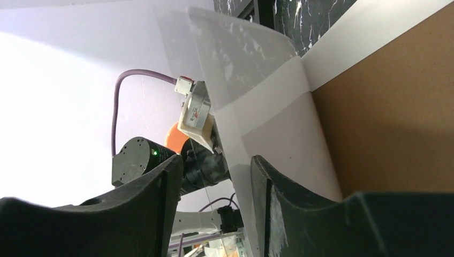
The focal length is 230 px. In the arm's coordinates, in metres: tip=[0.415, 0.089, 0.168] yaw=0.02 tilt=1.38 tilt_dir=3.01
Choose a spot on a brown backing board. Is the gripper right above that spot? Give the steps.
Brown backing board: pixel (385, 103)
Spot straight below the gripper: (411, 128)
Gap right in the image ~ -0.029 m
Gap up in the image ~ 0.003 m
Image right, in the arm's axes = (cos(yaw), sin(yaw)) = (cos(0.02), sin(0.02)) = (1.000, 0.020)
Image up, in the arm's axes = (-sin(yaw), cos(yaw)) = (-0.020, 1.000)
Move = gap right * image right + gap up * image up = -0.029 * (1.000, 0.020) + 0.003 * (-0.020, 1.000) = (-0.029, 0.002) m
Goal = tip + move = (0.415, 0.089) + (-0.029, 0.002) = (0.386, 0.091) m
Length of the move = sqrt((-0.029)**2 + 0.002**2) = 0.029 m
Lined up (within 0.02 m)? 0.029 >= 0.02, so no
